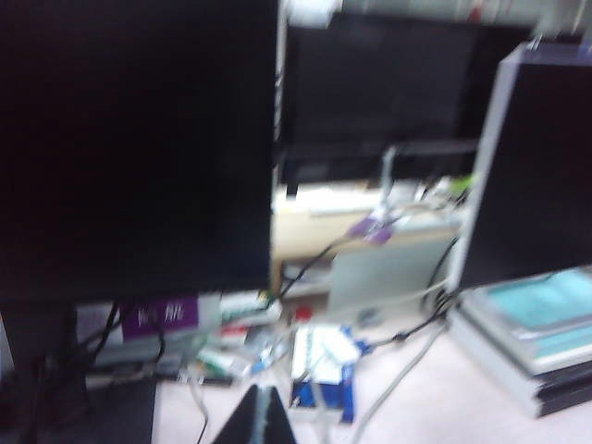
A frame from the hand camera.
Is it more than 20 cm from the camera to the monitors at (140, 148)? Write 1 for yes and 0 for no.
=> 1
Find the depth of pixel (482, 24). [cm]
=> 82.4 cm
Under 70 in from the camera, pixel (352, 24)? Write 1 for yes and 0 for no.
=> 1
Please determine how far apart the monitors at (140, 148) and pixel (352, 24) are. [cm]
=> 51.9 cm
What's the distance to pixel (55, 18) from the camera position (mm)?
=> 314 mm
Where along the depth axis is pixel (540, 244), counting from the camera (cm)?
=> 63.7 cm
